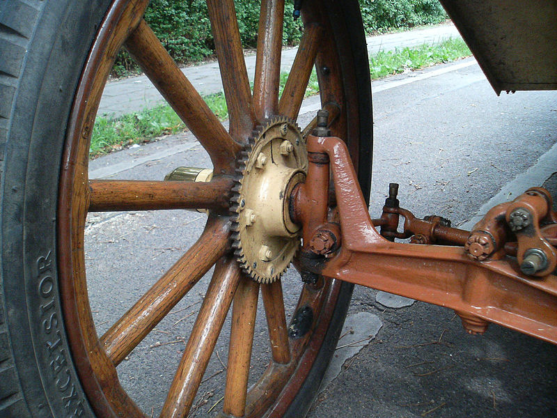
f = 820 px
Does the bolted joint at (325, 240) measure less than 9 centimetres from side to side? Yes.
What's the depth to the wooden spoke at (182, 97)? 104.2 centimetres.
